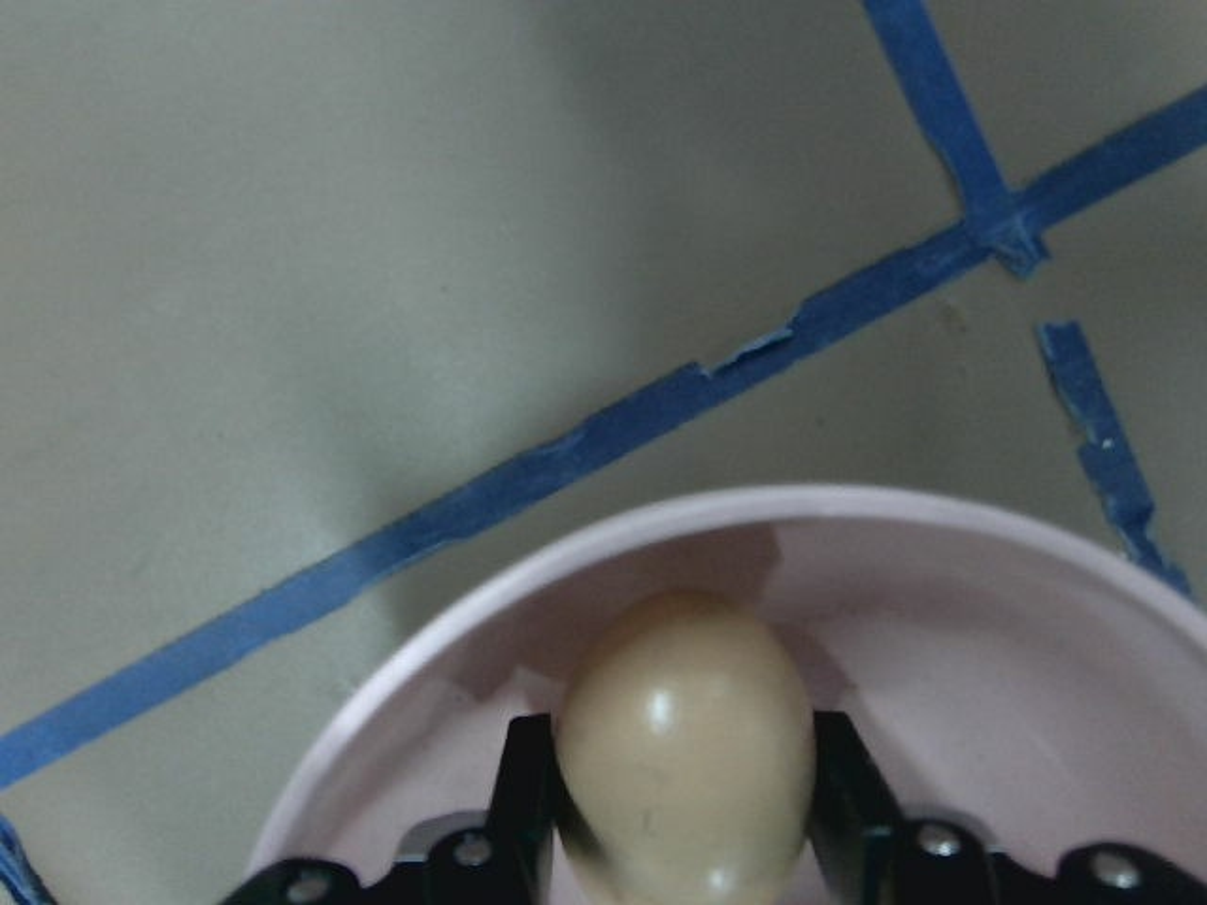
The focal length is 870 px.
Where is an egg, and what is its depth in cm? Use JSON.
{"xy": [685, 721], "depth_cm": 13.1}
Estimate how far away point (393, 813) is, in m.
0.15
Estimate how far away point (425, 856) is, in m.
0.11
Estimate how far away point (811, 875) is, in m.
0.17
